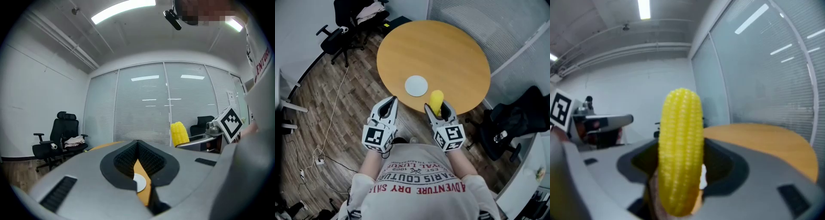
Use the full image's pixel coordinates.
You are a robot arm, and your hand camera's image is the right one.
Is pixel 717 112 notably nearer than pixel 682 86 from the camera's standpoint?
Yes

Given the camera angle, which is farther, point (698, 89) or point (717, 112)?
point (698, 89)

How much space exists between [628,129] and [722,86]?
2552 millimetres

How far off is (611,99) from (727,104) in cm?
291.6

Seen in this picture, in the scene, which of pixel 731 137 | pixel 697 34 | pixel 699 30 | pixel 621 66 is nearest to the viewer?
pixel 731 137

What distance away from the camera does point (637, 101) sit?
1951 mm

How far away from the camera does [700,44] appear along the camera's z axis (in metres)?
1.425

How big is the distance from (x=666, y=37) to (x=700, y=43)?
4.496 feet

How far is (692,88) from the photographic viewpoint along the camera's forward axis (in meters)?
2.351

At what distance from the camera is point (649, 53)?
194.9 centimetres

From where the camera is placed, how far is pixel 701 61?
5.333 feet

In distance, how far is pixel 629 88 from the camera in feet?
6.114

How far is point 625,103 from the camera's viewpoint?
1855mm

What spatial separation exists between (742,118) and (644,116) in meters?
2.221

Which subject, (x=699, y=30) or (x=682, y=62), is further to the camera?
(x=682, y=62)

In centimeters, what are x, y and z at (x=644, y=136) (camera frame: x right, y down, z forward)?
(-120.6, 79.4, 204.6)

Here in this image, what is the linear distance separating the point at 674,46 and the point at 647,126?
2397mm

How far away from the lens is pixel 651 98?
6.766 ft

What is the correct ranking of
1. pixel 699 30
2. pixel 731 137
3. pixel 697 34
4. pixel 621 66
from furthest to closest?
pixel 621 66 → pixel 697 34 → pixel 699 30 → pixel 731 137

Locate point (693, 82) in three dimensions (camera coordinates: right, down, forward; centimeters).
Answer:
(19.5, -85.6, 234.4)

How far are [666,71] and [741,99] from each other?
208.6 cm

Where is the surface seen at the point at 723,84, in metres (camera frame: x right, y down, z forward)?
(0.590, -0.398, 1.195)

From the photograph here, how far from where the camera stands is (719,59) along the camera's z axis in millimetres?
1102
